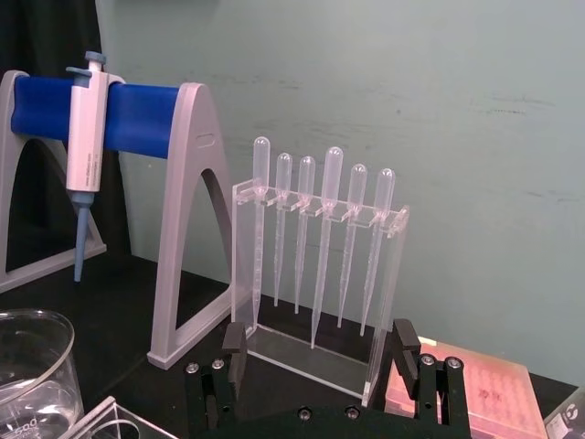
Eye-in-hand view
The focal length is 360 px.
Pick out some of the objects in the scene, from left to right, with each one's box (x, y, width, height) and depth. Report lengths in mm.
- glass beaker: [0, 309, 83, 130], 199 mm
- blue and white pipette stand: [0, 53, 232, 316], 351 mm
- white and blue micropipette: [66, 51, 57, 232], 347 mm
- clear plastic pipette rack: [232, 180, 178, 225], 382 mm
- clear plastic transfer pipette: [252, 136, 19, 193], 321 mm
- clear plastic transfer pipette: [274, 153, 18, 153], 320 mm
- clear plastic transfer pipette: [294, 156, 21, 158], 313 mm
- clear plastic transfer pipette: [311, 147, 32, 201], 299 mm
- clear plastic transfer pipette: [337, 164, 30, 163], 294 mm
- clear plastic transfer pipette: [360, 168, 35, 168], 283 mm

